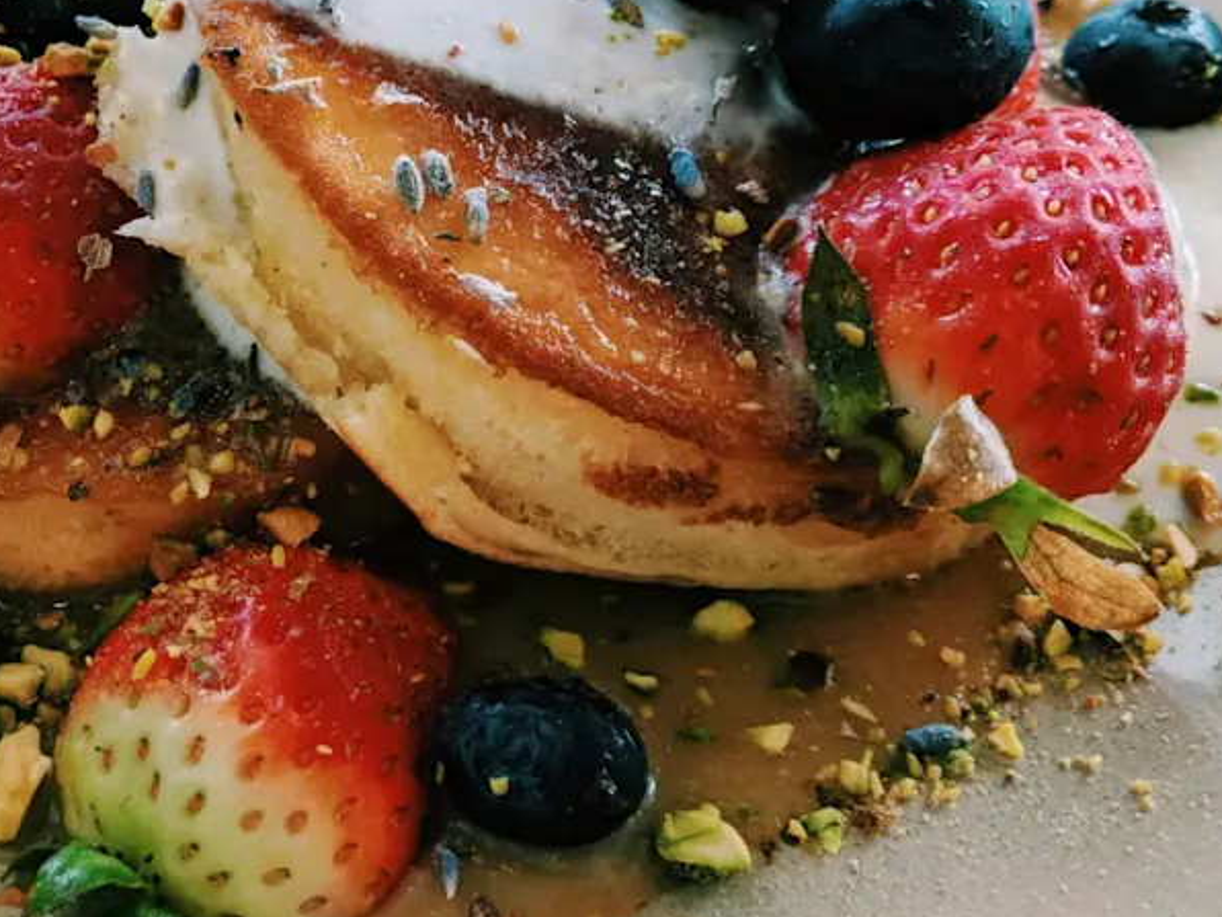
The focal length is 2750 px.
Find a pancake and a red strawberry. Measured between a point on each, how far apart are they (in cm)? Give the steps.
Pancake: pixel (491, 177), depth ~ 22.7 cm
Red strawberry: pixel (259, 739), depth ~ 21.2 cm
Gap in the image plane ~ 4.8 cm
Depth gap = 22.7 - 21.2 = 1.5 cm
Total distance = sqrt(gap in the image plane**2 + depth gap**2) = sqrt(4.8**2 + 1.5**2) = 5.0 cm
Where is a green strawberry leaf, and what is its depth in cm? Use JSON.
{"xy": [847, 362], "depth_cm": 21.6}
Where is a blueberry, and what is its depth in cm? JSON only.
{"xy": [907, 42], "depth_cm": 22.1}
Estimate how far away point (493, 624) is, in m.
0.24
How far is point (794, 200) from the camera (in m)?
0.23
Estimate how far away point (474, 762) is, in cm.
22.0
